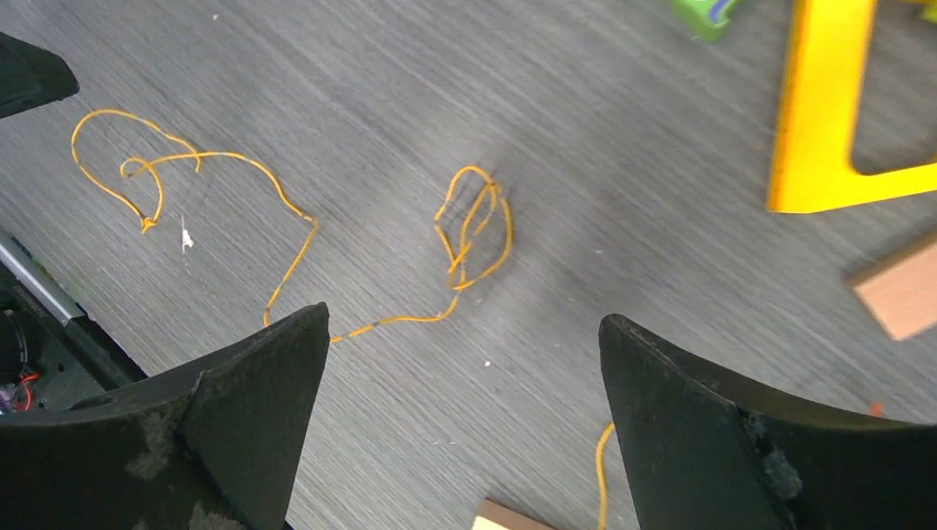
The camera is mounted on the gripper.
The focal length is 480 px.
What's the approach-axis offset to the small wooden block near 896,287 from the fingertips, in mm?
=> 24 mm along the approach axis.
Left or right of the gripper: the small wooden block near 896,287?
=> Easy: right.
